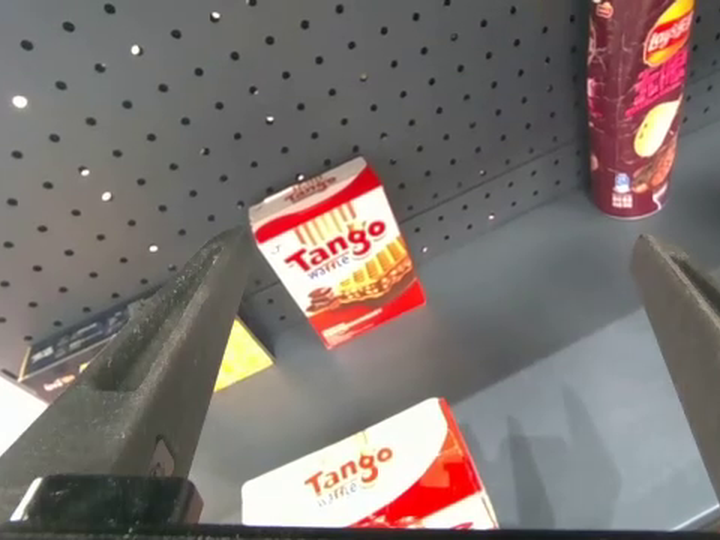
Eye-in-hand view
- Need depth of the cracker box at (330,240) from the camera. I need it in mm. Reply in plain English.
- The cracker box at (330,240) is at a depth of 355 mm.
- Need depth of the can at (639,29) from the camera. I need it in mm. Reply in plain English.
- The can at (639,29) is at a depth of 324 mm.
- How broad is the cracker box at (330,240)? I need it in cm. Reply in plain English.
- The estimated width of the cracker box at (330,240) is 9.4 cm.
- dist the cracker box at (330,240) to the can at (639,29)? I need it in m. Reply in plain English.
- Between the cracker box at (330,240) and the can at (639,29), the distance is 0.253 m.
